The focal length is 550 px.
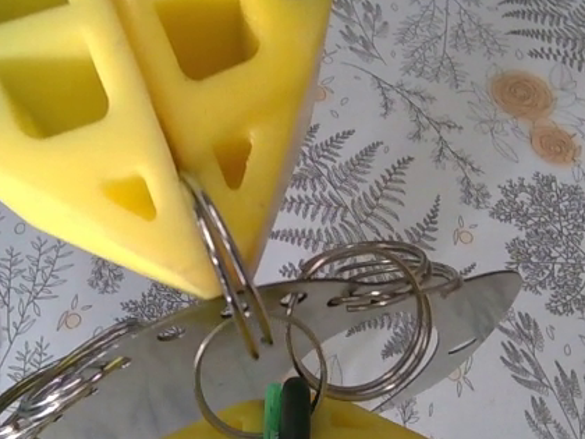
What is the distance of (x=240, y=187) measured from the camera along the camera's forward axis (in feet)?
0.217

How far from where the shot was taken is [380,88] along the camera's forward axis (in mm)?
343

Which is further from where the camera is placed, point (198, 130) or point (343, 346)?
point (343, 346)

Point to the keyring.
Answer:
(230,286)

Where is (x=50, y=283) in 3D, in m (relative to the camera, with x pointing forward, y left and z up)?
(0.265, 0.120, -0.032)

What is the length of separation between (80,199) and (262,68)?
26mm

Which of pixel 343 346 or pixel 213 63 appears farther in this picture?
pixel 343 346

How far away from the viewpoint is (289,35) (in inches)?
2.57

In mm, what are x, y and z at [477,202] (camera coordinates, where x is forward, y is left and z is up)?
(303, -101, 9)

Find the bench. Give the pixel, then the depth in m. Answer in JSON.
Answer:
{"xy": [549, 237], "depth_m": 0.293}

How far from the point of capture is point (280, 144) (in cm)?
6.7

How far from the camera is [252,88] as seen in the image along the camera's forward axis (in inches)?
2.53

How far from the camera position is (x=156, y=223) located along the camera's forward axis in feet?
0.202

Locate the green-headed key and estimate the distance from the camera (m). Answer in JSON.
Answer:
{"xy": [273, 422], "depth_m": 0.078}

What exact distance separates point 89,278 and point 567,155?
0.906 feet

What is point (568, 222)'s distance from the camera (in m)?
0.299

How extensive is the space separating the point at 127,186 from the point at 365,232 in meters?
0.235

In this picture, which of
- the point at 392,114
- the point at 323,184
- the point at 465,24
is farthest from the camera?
the point at 465,24

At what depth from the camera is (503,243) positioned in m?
0.290
